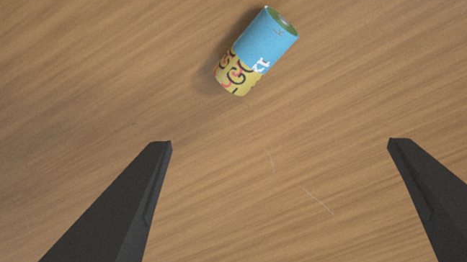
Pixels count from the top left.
Input: How far away along the pointing direction is the battery seen at (255, 51) from the gripper fingertips? Roughly is fine. Answer in a sentence.
Output: Along where the gripper points, the separation between its tips and the battery seen at (255, 51) is 3 inches.
Input: Figure out whether the surface at (311, 91) lies left or right of the hand. Answer in a sentence.
Output: Relative to the gripper, the surface at (311, 91) is on the right.
Input: Forward distance along the gripper's pointing direction, fingertips to the surface at (285, 203)? Roughly is fine. Answer in a sentence.
Output: The approach depth from the fingertips to the surface at (285, 203) is about 4 inches.
Input: Gripper needs to go left or right to reach the surface at (11, 143)? Answer in a sentence.
Output: To grasp the surface at (11, 143), the jaws have to slide left.
